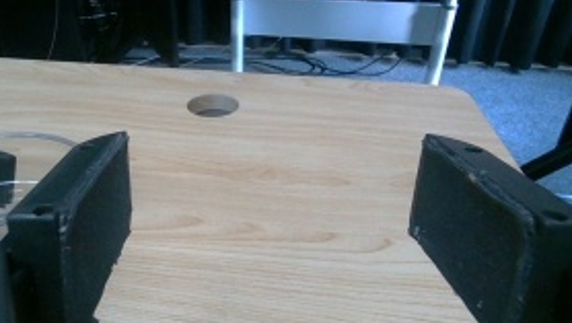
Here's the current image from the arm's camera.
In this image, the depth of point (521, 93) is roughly 195 centimeters.
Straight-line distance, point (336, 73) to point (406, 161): 173 centimeters.
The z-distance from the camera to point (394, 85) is 48 centimeters.
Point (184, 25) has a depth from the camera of 221 centimeters.
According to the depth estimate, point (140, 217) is 28 centimeters from the camera.
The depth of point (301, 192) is 32 centimeters.
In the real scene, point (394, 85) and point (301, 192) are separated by 22 centimeters, point to point.
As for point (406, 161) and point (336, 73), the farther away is point (336, 73).
